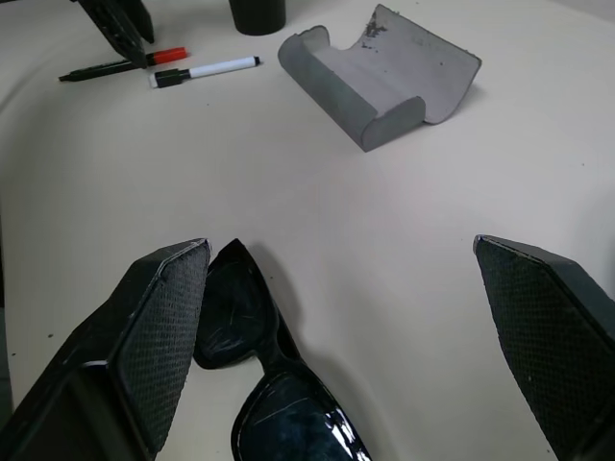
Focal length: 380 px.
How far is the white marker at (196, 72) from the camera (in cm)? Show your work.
Real span ≈ 11.2 cm
Endpoints: (149, 82), (260, 59)
Span in pixels = √((260 - 149)² + (82 - 59)²) = 113 px
Distance = focal length × real span / span in pixels = 380 × 11.2 / 113 = 37.7 cm
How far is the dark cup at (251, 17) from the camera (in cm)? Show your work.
Real span ≈ 5.9 cm
Endpoints: (233, 17), (285, 17)
Span in pixels = 285 - 233 = 52 px
Distance = focal length × real span / span in pixels = 380 × 5.9 / 52 = 43.1 cm
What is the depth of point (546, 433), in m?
0.071
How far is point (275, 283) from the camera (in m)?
0.229
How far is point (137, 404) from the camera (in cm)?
6.1
